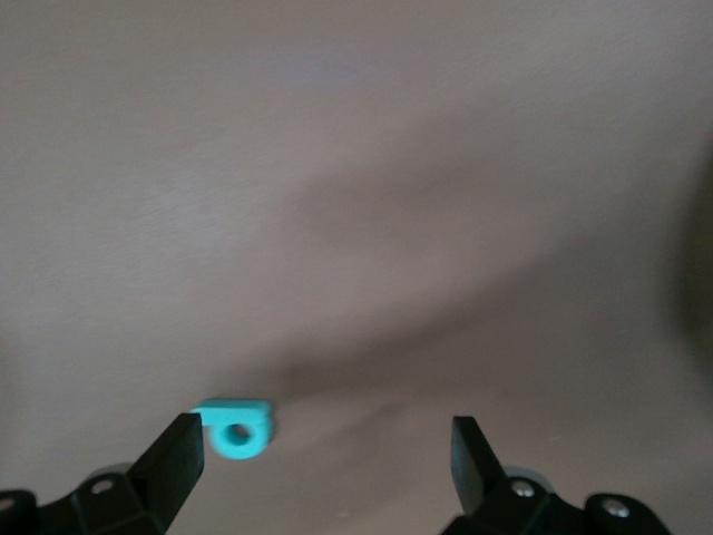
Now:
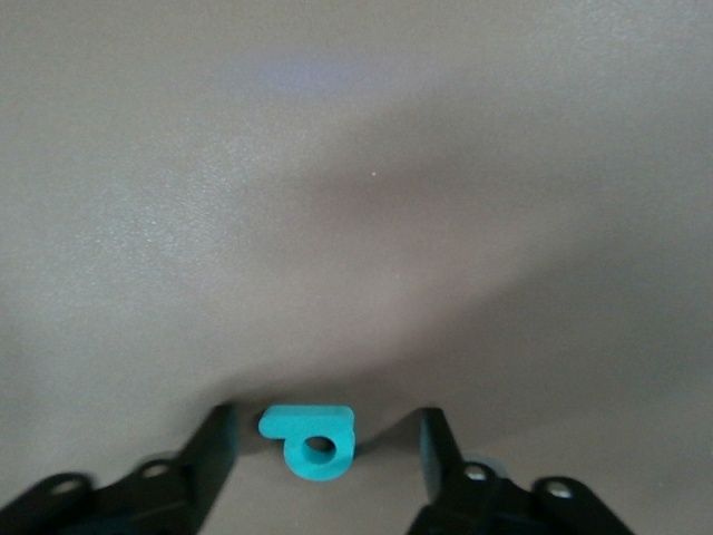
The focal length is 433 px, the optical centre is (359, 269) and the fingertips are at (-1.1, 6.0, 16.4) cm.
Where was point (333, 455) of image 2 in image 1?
[250, 438]
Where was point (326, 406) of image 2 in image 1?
[247, 400]
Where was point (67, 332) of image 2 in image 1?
[52, 333]
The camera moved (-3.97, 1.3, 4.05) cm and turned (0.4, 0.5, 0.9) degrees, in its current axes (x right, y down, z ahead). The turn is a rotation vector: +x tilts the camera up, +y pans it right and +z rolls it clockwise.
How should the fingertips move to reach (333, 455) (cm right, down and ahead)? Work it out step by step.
In image 1: (250, 438)
Lens distortion: small
Corrected for the turn = (250, 438) rotated by (-0.4, -0.5, -0.9) degrees = (248, 444)
Parallax in x = 248 - 333 = -85 px
Pixels from centre = 248 - 359 = -111 px
Depth = (focal length · move right - pixels from centre · move ahead) / parallax = (433 · (-3.97) - (-111) · 4.05) / (-85) = (-1719.01 - (-449.55)) / (-85) = -1269.46 / (-85) = 14.9 cm
Right of the camera = (x - centre x) · depth / focal length = (333 - 359) · 14.9 / 433 = -0.9 cm
Down from the camera = (y - centre y) · depth / focal length = (455 - 269) · 14.9 / 433 = 6.4 cm
Offset = (right, down, depth) - fingertips = (-0.9, 6.4, 14.9) - (-1.1, 6.0, 16.4) = (0.2, 0.4, -1.5) cm
Between the fingers? yes
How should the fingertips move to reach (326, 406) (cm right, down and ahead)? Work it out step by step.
In image 1: (247, 400)
Lens distortion: small
Corrected for the turn = (247, 400) rotated by (-0.4, -0.5, -0.9) degrees = (245, 405)
Parallax in x = 245 - 326 = -81 px
Pixels from centre = 245 - 359 = -114 px
Depth = (focal length · move right - pixels from centre · move ahead) / parallax = (433 · (-3.97) - (-114) · 4.05) / (-81) = (-1719.01 - (-461.7)) / (-81) = -1257.31 / (-81) = 15.5 cm
Right of the camera = (x - centre x) · depth / focal length = (326 - 359) · 15.5 / 433 = -1.2 cm
Down from the camera = (y - centre y) · depth / focal length = (406 - 269) · 15.5 / 433 = 4.9 cm
Offset = (right, down, depth) - fingertips = (-1.2, 4.9, 15.5) - (-1.1, 6.0, 16.4) = (-0.1, -1.1, -0.9) cm
Between the fingers? maybe
